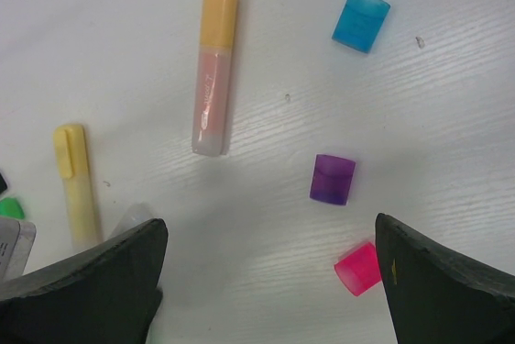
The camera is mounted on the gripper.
For the purple cap at (334, 172), what's the left/right correction for the gripper?
A. left 4.0 centimetres
B. right 4.0 centimetres
B
In 3D, how far are the fingertips from the green cap at (8, 207)?
A. 107.5 centimetres
B. 31.3 centimetres
C. 58.0 centimetres
B
Distance the end effector must still advance to come level with the purple cap at (334, 172)?
A. 1.8 centimetres
B. 7.6 centimetres
C. 0.9 centimetres
D. 3.7 centimetres
B
